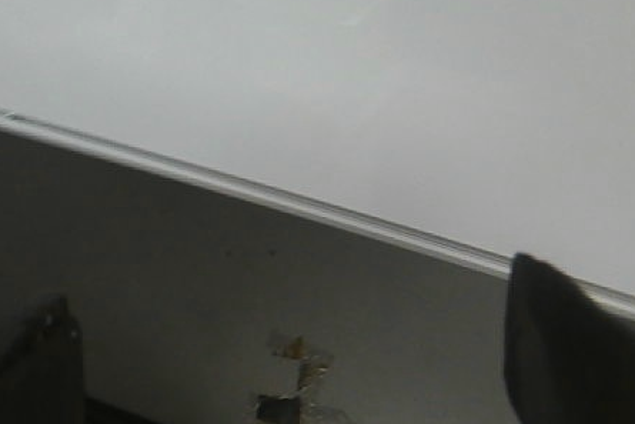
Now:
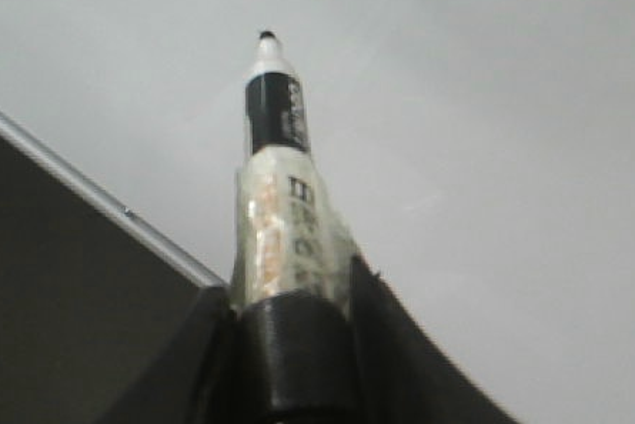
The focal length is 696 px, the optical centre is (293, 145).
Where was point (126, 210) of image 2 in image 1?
[13, 114]
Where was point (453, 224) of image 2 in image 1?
[303, 4]
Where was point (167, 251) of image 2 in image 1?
[69, 140]
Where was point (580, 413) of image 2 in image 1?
[493, 147]
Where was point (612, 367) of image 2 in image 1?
[504, 89]
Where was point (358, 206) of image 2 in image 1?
[214, 22]
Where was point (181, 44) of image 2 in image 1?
out of view
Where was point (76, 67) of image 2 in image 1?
out of view
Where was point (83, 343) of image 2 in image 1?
[96, 262]
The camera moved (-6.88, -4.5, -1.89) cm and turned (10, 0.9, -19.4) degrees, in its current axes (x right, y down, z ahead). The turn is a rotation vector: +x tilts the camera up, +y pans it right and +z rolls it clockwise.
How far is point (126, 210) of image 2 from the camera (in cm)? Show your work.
In image 1: (13, 114)
Lens distortion: small
With the camera's turn undone = (13, 114) rotated by (-10, -0.9, 19.4) degrees = (8, 140)
Shift in x = 8 − 126 = -118 px
Pixels from centre = 8 − 293 = -285 px
Depth = (focal length × move right − pixels from centre × move ahead) ÷ shift = (696 × (-6.88) − (-285) × (-1.89)) ÷ (-118) = (-4788.48 − 538.65) ÷ (-118) = -5327.13 ÷ (-118) = 45.1 cm
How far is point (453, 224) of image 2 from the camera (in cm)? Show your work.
In image 1: (303, 4)
Lens distortion: small
With the camera's turn undone = (303, 4) rotated by (-10, -0.9, 19.4) degrees = (317, 134)
Shift in x = 317 − 453 = -136 px
Pixels from centre = 317 − 293 = 24 px
Depth = (focal length × move right − pixels from centre × move ahead) ÷ shift = (696 × (-6.88) − 24 × (-1.89)) ÷ (-136) = (-4788.48 − (-45.36)) ÷ (-136) = -4743.12 ÷ (-136) = 34.9 cm
